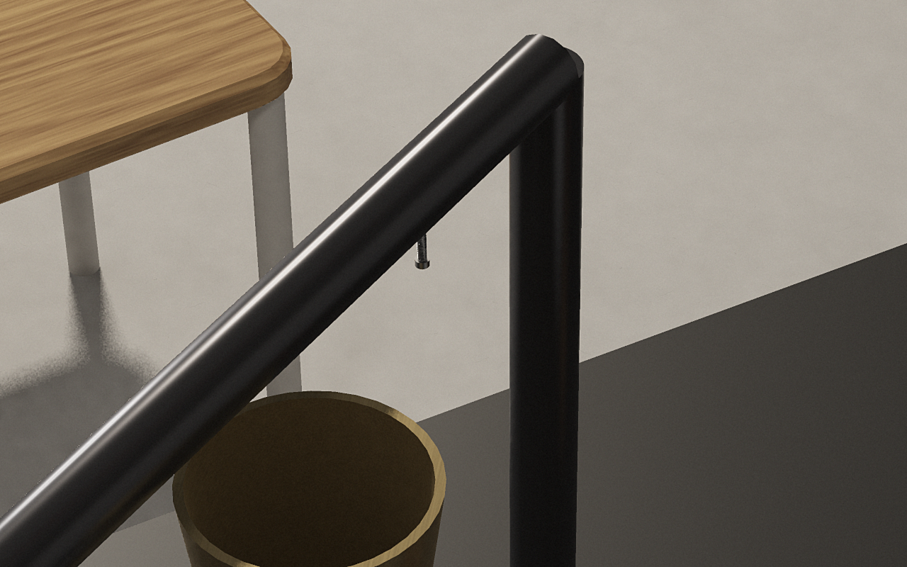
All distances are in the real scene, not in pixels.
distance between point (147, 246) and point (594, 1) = 566 mm.
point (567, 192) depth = 997 mm.
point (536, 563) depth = 1102 mm.
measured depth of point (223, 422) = 855 mm.
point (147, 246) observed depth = 2823 mm.
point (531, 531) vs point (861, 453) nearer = Point (531, 531).
